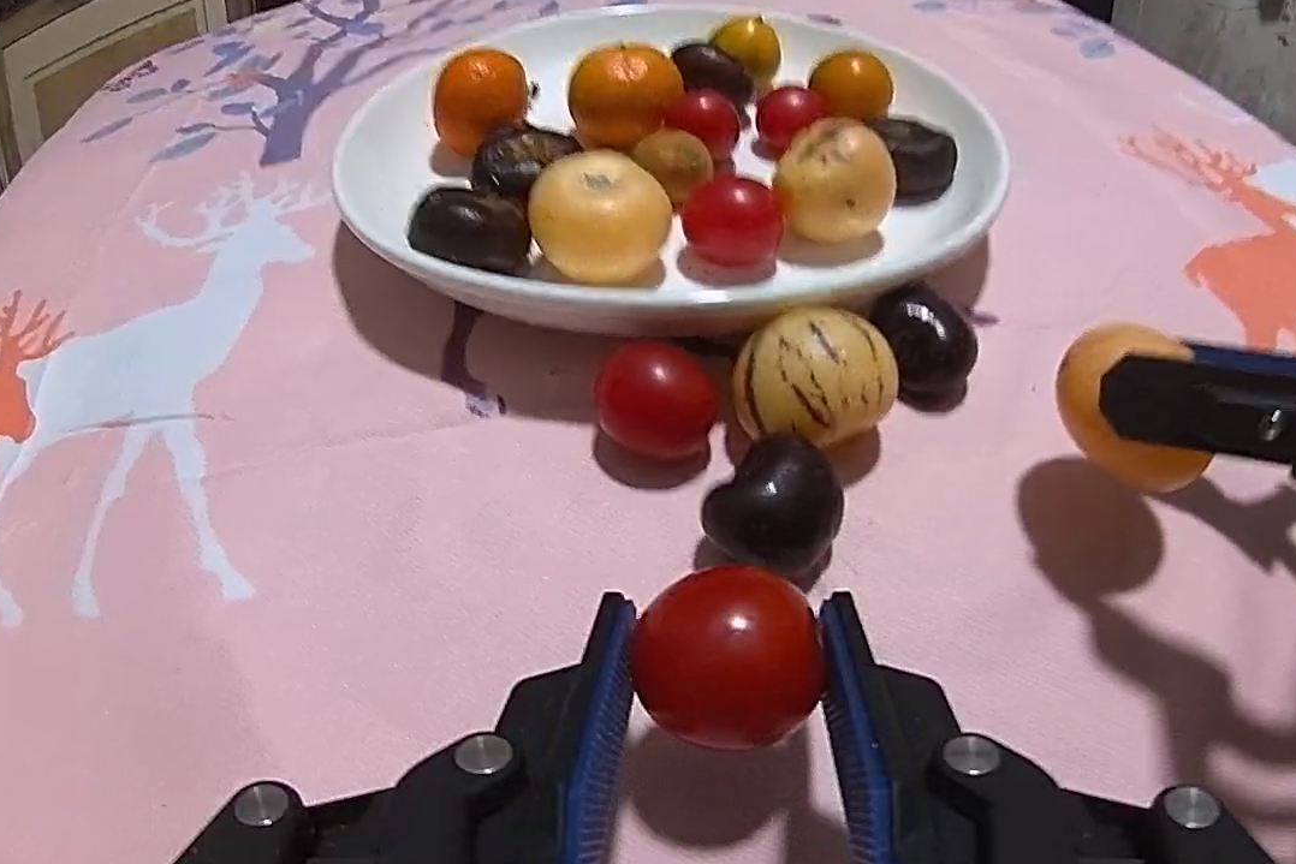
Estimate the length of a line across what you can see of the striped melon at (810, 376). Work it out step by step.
Real size ≈ 4.1 cm
Edges: (732, 365), (898, 389)
Apparent size = √((898 − 732)² + (389 − 365)²) = 168 px
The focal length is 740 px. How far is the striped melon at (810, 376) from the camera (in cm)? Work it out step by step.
Depth = focal length × real size / apparent size = 740 × 4.1 / 168 = 18.1 cm
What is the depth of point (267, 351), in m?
0.211
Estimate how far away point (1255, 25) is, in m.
1.115
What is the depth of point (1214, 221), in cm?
30.2
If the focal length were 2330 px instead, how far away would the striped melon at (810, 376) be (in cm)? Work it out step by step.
Depth = focal length × real size / apparent size = 2330 × 4.1 / 168 = 56.9 cm
